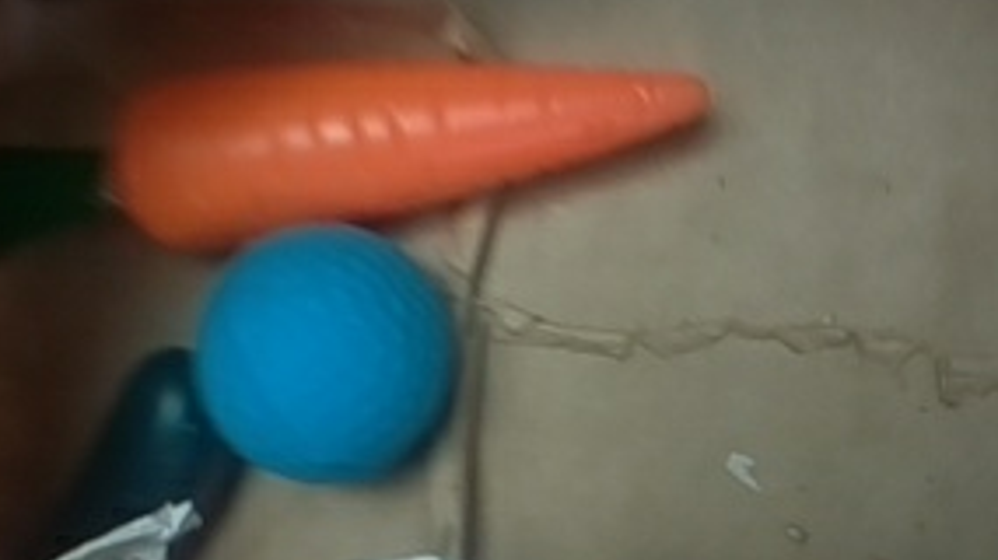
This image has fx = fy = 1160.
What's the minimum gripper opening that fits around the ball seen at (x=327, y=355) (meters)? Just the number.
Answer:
0.040
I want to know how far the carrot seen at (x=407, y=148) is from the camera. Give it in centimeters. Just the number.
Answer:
17.6
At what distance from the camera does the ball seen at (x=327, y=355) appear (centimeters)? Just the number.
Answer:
16.5
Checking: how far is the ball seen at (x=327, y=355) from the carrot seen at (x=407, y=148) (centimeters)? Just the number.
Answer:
3.5
